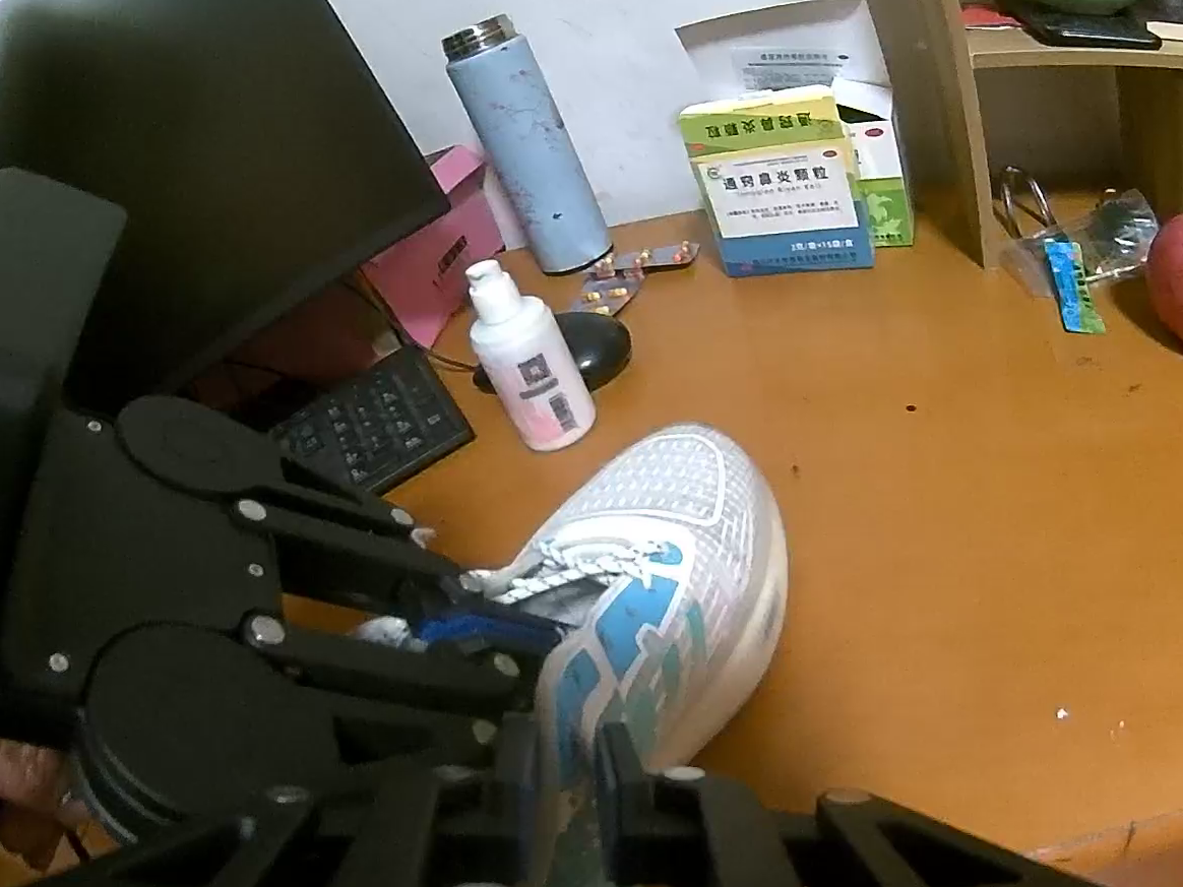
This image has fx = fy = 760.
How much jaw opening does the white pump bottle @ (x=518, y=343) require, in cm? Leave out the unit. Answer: 4.3
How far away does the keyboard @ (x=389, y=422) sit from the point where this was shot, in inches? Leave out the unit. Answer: 19.0
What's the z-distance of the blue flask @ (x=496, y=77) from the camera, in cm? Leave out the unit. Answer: 47.1
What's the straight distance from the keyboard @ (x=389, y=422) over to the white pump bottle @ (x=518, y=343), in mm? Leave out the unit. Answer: 140
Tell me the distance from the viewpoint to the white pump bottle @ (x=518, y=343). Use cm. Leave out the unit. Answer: 37.8
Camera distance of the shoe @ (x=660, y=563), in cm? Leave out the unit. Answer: 23.8
